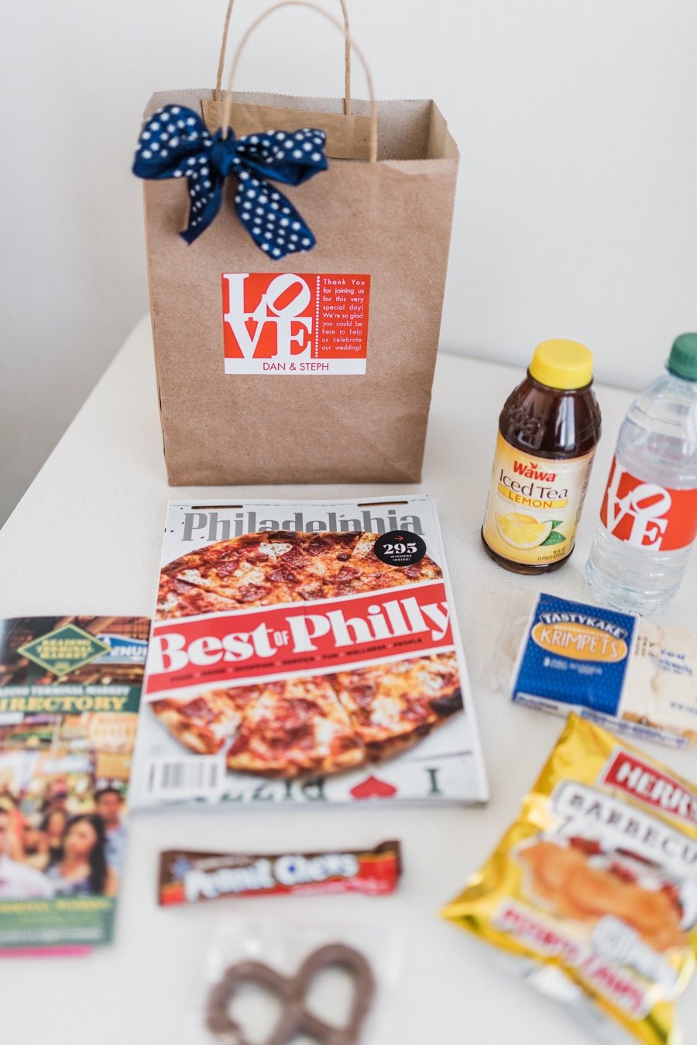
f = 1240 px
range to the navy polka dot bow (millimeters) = 822
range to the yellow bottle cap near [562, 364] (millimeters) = 820
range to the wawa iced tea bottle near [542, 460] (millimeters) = 849
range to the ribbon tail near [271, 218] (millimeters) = 833
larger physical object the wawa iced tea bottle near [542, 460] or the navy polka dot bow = wawa iced tea bottle
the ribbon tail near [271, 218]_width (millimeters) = 35
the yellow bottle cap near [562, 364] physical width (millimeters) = 41
